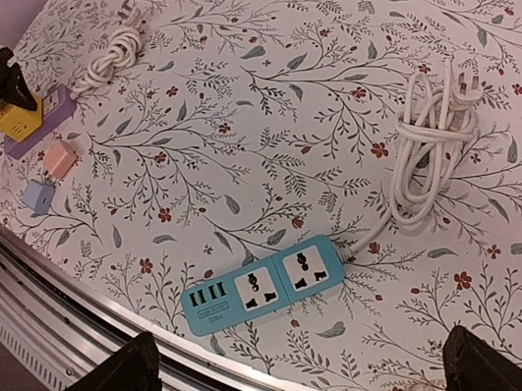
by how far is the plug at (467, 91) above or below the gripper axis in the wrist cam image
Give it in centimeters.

It's 4.2 cm up.

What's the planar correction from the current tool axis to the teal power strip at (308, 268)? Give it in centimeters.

You'd move 0.9 cm right and 10.8 cm down.

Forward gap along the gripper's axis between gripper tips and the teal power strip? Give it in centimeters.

Around 17.2 cm forward.

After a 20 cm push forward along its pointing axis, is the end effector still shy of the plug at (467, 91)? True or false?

true

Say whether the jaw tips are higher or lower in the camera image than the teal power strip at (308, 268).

The jaw tips are lower in the camera image.

